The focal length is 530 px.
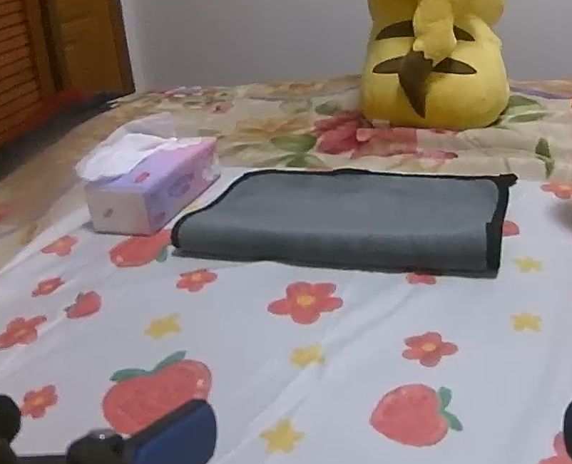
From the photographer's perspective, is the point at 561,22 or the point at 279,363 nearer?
the point at 279,363

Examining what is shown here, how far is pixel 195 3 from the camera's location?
187.5 cm

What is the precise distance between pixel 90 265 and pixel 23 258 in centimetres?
11.0

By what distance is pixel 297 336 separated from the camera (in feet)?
1.208

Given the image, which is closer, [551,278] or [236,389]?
[236,389]

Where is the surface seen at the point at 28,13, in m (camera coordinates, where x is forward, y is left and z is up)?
(0.946, 0.557, 0.455)

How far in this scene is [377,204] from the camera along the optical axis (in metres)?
0.513

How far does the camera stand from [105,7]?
186.6 cm

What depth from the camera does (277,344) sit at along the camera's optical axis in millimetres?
363

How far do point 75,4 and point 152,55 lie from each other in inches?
16.41

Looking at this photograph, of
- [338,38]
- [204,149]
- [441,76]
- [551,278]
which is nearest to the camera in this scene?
[551,278]

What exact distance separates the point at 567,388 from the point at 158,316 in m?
0.305

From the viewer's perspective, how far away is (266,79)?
1923 millimetres

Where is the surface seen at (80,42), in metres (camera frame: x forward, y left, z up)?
(1.782, 0.787, 0.704)

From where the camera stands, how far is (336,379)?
1.058 ft

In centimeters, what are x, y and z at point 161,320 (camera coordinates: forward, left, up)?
(40.9, 10.0, -6.8)

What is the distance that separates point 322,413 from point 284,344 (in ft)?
0.239

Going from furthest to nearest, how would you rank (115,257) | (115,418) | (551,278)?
(115,257) > (551,278) > (115,418)

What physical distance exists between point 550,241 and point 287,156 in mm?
427

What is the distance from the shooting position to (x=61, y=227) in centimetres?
59.6

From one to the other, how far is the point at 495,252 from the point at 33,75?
0.994 metres

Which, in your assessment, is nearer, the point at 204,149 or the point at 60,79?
the point at 204,149

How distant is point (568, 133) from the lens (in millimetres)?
701
